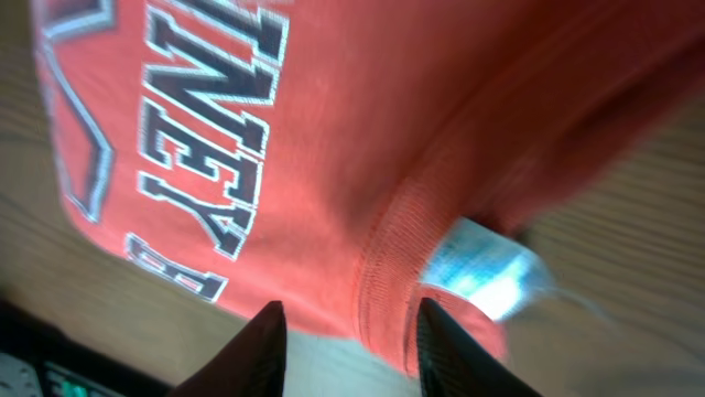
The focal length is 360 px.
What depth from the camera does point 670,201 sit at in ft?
0.476

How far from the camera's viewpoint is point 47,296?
0.306m

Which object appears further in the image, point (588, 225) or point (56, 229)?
point (56, 229)

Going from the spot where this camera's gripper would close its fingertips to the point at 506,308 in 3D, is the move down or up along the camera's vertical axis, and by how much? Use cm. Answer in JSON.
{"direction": "down", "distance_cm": 2.2}

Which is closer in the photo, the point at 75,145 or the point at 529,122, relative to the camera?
the point at 529,122

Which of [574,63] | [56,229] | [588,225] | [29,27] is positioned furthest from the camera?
[56,229]

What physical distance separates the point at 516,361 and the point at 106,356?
33.9 cm

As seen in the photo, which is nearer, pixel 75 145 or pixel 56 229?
pixel 75 145

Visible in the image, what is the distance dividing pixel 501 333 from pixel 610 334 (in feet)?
0.166

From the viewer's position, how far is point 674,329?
16.6cm

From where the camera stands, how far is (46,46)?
19.0cm

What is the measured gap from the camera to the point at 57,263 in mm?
283

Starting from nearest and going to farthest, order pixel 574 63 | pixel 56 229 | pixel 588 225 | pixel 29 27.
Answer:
1. pixel 574 63
2. pixel 588 225
3. pixel 29 27
4. pixel 56 229

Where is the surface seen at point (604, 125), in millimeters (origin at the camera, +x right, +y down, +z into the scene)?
(101, -28, 140)

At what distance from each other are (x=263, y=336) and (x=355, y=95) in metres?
0.114

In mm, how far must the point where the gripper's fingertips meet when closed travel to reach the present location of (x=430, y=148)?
95

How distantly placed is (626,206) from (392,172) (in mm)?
100

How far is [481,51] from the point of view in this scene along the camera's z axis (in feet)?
0.461

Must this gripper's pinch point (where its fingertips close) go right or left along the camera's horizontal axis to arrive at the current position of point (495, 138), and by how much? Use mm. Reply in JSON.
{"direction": "right", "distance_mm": 63}

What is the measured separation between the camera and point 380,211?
175mm

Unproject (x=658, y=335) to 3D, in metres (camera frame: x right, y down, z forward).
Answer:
(0.148, 0.066, 0.169)

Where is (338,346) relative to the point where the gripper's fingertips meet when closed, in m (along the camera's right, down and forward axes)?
(-0.007, 0.063, 0.137)

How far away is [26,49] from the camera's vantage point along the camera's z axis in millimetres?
206

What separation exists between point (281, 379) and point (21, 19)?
0.245 meters

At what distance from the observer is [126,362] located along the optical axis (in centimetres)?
31.4

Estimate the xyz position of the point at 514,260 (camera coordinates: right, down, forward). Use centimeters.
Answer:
(7.8, 3.0, 16.8)
